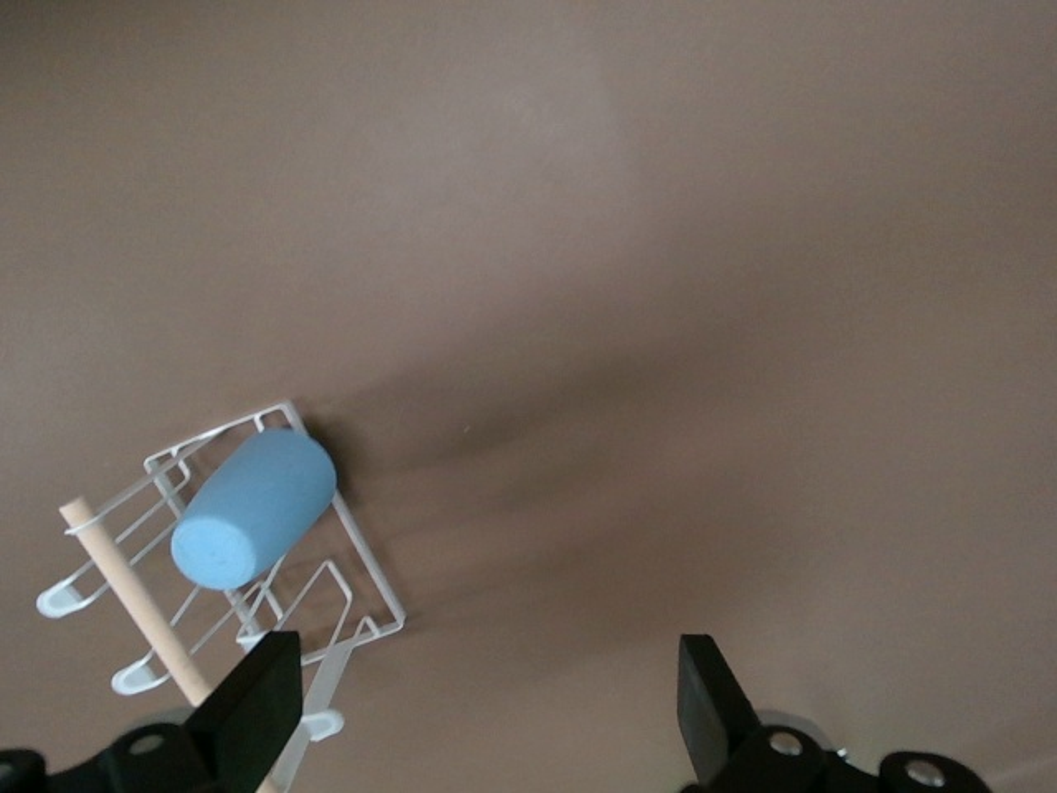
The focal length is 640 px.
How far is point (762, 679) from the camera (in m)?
0.602
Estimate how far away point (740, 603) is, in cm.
57.6
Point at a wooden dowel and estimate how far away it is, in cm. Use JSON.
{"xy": [139, 598], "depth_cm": 37.8}
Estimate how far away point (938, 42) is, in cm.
44.0
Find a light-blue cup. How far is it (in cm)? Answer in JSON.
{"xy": [253, 509], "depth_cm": 39.5}
